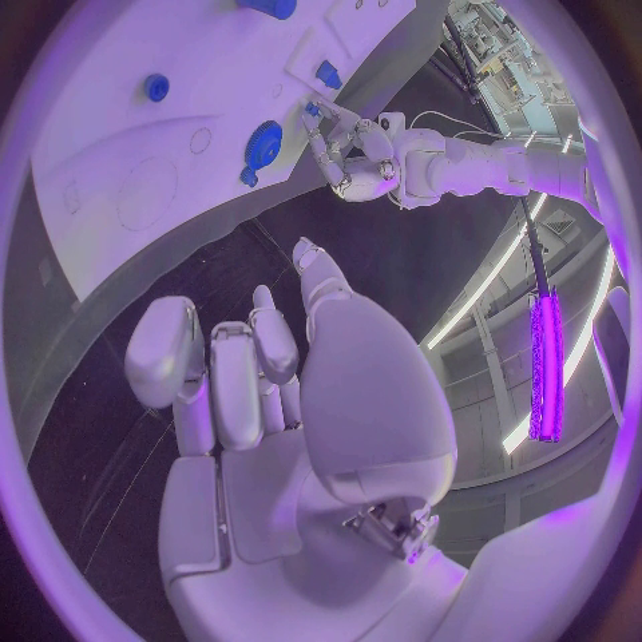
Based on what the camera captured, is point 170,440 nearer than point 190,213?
No

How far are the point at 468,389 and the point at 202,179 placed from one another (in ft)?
9.563

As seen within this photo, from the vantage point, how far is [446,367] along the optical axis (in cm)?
229.5

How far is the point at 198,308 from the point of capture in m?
0.602

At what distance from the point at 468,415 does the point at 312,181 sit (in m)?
2.657

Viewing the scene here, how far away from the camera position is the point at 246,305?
2.433ft

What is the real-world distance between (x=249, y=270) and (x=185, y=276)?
27.8cm

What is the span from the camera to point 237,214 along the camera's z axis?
11.38 inches

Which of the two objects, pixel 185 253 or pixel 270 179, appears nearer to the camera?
pixel 185 253

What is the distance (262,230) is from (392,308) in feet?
2.499

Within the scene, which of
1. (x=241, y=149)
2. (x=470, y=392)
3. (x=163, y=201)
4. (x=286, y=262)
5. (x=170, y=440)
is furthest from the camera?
(x=470, y=392)

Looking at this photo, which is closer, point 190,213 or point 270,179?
point 190,213

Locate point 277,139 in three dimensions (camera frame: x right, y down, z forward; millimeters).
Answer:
(-51, -196, 195)

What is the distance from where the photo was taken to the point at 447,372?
2272 millimetres

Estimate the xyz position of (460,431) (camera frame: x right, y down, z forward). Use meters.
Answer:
(1.827, 1.118, 1.658)

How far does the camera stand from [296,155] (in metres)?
0.304

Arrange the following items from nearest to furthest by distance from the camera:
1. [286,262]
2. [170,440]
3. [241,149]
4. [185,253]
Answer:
[241,149], [185,253], [170,440], [286,262]

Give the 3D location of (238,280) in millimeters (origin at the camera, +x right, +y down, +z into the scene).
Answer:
(-327, -137, 726)

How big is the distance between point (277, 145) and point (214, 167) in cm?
9.0

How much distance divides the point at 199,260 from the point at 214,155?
57.3 centimetres

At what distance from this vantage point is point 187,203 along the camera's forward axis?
0.169 meters

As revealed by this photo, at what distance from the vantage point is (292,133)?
0.771ft

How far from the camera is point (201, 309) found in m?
0.612
